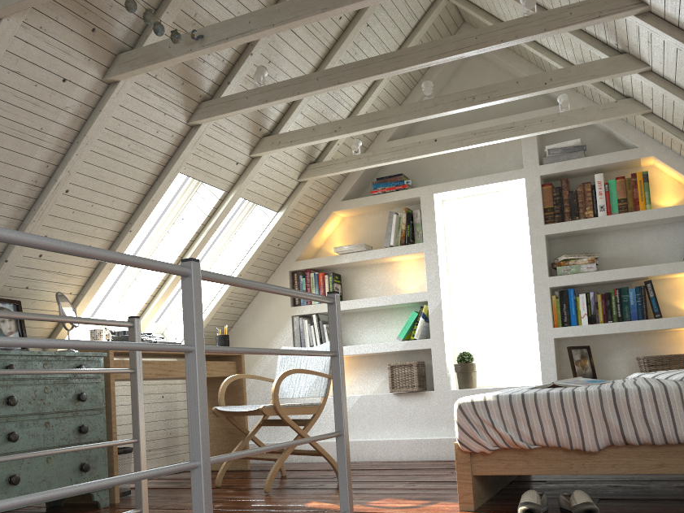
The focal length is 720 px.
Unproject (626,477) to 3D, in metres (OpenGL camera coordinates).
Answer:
(1.36, -1.06, -3.35)

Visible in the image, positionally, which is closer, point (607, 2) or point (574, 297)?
point (607, 2)

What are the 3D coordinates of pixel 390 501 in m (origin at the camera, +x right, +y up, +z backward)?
(0.22, -1.08, -3.08)

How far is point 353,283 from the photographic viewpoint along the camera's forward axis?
528cm

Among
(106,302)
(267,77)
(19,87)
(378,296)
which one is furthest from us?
(378,296)

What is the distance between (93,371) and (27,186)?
1191 mm

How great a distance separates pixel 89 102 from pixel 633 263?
10.8 feet

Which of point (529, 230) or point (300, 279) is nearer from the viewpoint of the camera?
point (529, 230)

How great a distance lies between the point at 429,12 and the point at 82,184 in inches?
94.6

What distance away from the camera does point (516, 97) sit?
3.63 m

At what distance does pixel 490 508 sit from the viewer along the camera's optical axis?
2756mm

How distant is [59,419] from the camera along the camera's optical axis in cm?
320

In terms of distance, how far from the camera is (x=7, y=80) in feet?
9.13

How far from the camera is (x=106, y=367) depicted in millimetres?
3610

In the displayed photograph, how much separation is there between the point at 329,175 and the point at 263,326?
1315mm

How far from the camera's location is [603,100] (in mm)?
4397

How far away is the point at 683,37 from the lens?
282cm

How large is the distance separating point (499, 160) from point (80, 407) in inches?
124

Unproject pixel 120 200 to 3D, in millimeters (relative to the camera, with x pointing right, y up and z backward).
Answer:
(-1118, 280, -3644)

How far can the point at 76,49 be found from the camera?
2.92 metres

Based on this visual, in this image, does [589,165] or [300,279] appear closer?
[589,165]

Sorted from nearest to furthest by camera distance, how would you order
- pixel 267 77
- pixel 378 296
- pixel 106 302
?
pixel 267 77, pixel 106 302, pixel 378 296

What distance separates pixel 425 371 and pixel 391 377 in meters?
0.29
